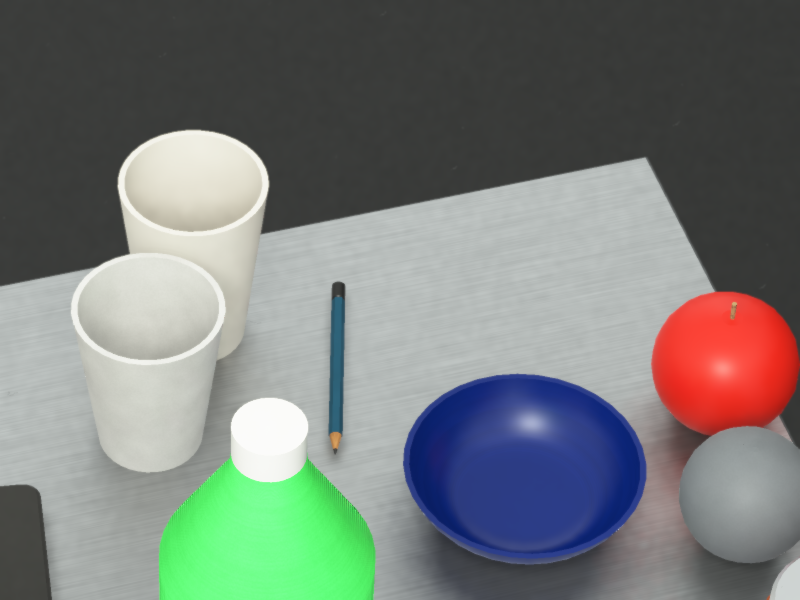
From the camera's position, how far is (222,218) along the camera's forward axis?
1.855 meters

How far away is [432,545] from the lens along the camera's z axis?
1782 millimetres

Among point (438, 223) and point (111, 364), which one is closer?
point (111, 364)

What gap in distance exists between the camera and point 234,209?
6.055ft

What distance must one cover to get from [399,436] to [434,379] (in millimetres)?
43

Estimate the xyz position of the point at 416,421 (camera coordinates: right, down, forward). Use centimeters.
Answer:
(0.8, 6.0, 179.7)

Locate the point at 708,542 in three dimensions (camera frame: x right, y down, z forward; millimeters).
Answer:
(149, 117, 1755)

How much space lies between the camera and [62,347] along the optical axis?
1864 millimetres

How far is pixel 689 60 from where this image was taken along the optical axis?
3403mm

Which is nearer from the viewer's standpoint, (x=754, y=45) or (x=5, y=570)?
(x=5, y=570)

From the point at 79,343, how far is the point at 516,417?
0.227m

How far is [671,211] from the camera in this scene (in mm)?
1948

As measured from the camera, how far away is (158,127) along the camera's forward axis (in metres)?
3.314

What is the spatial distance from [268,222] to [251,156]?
55.98 inches

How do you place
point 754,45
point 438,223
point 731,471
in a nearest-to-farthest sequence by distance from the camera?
1. point 731,471
2. point 438,223
3. point 754,45

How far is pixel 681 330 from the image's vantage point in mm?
1805

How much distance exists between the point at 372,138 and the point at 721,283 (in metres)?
0.354

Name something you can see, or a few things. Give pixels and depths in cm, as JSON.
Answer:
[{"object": "bowl", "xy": [524, 468], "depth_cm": 181.4}, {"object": "pencil", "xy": [337, 364], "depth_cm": 185.4}]
